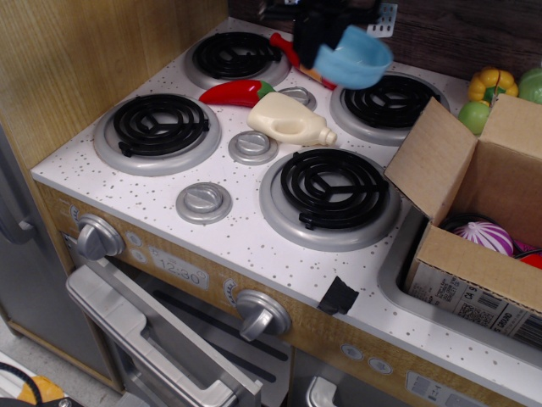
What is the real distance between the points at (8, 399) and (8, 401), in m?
0.001
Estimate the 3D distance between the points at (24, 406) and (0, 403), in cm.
1.3
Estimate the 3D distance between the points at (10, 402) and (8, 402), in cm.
0.1
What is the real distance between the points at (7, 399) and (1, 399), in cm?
0.3
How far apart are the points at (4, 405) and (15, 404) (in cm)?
0.6
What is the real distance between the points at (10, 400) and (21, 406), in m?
0.007
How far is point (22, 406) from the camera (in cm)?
26.7
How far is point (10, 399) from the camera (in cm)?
27.0
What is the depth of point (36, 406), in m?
0.267
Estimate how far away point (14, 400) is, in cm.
26.9
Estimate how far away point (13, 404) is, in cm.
26.8
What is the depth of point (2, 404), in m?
0.268
